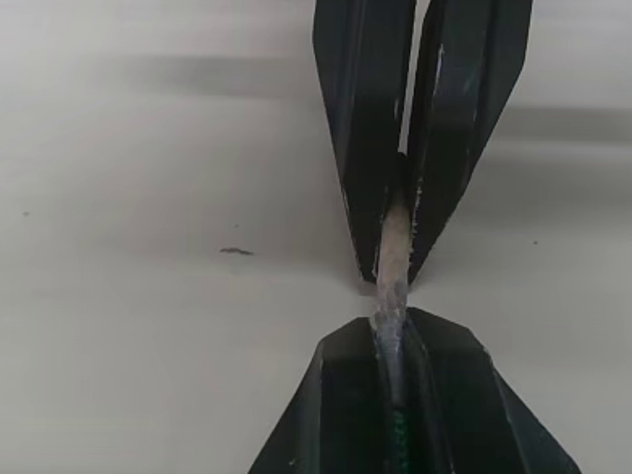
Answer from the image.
How far is the surface at [361, 181] from where the picture was taken? (Unit: cm)
roughly 10.8 cm
what depth is the surface at [474, 369] at
(Unit: cm)
roughly 7.3 cm
What's the distance between the surface at [474, 369] and the surface at [361, 181]? (Unit: cm)
roughly 4.4 cm
I want to know how far the surface at [377, 345] is from the camera. (Unit: cm)
roughly 8.4 cm
